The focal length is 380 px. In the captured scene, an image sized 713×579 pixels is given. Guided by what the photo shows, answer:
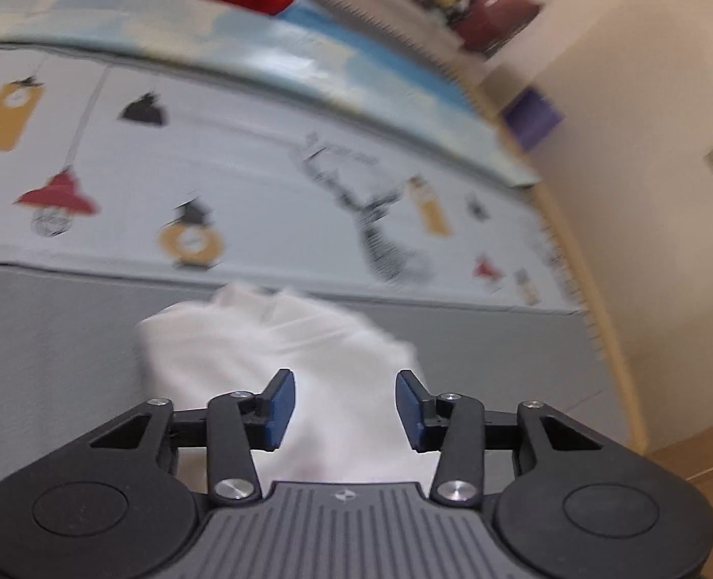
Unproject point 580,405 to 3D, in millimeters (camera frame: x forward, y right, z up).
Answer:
(612, 432, -223)

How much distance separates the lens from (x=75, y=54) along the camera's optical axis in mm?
319

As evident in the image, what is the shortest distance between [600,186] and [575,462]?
1.456 meters

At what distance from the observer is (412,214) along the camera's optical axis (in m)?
0.566

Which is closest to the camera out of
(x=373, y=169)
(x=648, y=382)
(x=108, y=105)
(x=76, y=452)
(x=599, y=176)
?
(x=76, y=452)

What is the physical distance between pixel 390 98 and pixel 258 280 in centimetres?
61.6

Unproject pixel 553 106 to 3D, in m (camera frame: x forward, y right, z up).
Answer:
(1.218, 0.778, 0.715)

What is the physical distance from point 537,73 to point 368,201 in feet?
4.645

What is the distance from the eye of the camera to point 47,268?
0.730 feet

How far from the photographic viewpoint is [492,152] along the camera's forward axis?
98.6cm

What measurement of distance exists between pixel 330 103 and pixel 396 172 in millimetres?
165

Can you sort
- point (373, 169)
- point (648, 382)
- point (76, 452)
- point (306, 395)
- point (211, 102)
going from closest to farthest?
1. point (76, 452)
2. point (306, 395)
3. point (211, 102)
4. point (373, 169)
5. point (648, 382)

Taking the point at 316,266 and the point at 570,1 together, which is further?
the point at 570,1

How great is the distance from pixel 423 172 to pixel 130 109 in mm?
500

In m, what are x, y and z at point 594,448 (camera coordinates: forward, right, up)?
(0.069, 0.055, -0.037)

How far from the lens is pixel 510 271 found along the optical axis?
0.683 m

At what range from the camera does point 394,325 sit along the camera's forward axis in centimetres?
42.2

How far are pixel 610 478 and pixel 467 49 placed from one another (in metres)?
1.606

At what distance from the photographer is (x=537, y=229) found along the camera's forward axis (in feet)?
2.979

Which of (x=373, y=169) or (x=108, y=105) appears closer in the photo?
(x=108, y=105)

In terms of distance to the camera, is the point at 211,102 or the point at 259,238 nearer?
the point at 259,238

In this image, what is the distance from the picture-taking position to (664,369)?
943 millimetres

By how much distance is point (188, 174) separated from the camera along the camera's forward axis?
353 mm
